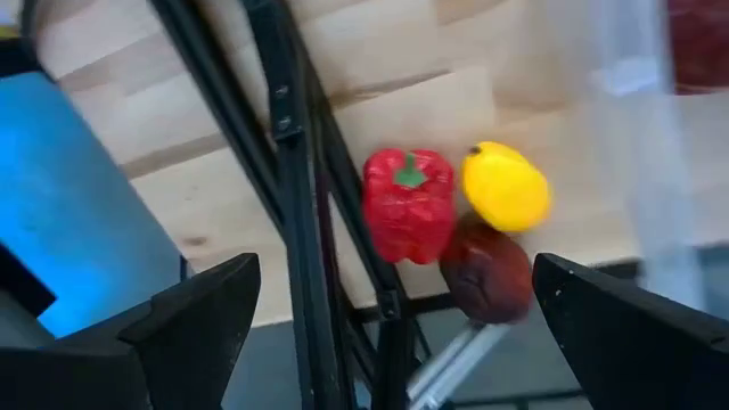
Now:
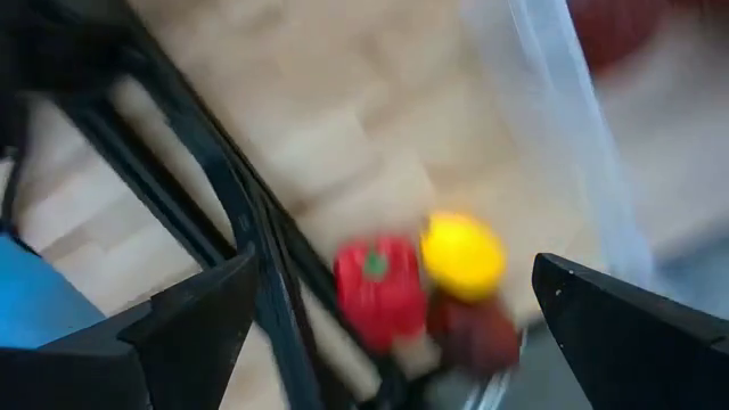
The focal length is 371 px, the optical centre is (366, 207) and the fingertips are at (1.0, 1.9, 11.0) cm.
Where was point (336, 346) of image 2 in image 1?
[346, 248]
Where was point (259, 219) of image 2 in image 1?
[299, 92]
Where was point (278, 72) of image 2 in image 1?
out of view
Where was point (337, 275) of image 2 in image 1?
[366, 180]
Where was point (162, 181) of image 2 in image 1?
[194, 18]
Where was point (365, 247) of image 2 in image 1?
[402, 157]
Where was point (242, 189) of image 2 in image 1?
[287, 52]
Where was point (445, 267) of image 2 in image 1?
[482, 198]
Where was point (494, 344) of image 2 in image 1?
[511, 288]
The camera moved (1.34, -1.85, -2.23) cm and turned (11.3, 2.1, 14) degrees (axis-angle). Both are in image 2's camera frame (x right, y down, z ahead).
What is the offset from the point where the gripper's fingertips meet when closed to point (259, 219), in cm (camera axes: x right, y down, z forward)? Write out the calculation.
Same point in image 1: (299, 92)
Lens distortion: small
Without the rotation = (299, 92) rotated by (-11.3, -2.1, -14) degrees = (271, 188)
Parallax in y = 188 - 219 = -31 px
Pixels from centre = 188 - 207 = -19 px
Depth = (focal length * move down - pixels from centre * move ahead) / parallax = (371 * (-1.85) - (-19) * (-2.23)) / (-31) = (-686.35 - 42.37) / (-31) = -728.72 / (-31) = 23.5 cm
Right of the camera = (x - centre x) * depth / focal length = (259 - 366) * 23.5 / 371 = -6.8 cm
Down from the camera = (y - centre y) * depth / focal length = (219 - 207) * 23.5 / 371 = 0.8 cm
From the fingertips = (right, down, depth) - fingertips = (-6.8, 0.8, 23.5) - (1.0, 1.9, 11.0) = (-7.8, -1.1, 12.5) cm
Between the fingers? no
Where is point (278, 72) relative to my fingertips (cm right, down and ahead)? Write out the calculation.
Same point in image 1: out of view, so can't triangulate
Depth by eye: about 25.0 cm
Right of the camera = (x - centre x) * depth / focal length = (278 - 366) * 25.0 / 371 = -5.9 cm
Down from the camera = (y - centre y) * depth / focal length = (72 - 207) * 25.0 / 371 = -9.1 cm
From the fingertips = (right, down, depth) - fingertips = (-5.9, -9.1, 25.0) - (1.0, 1.9, 11.0) = (-6.9, -11.0, 14.0) cm
Between the fingers? no
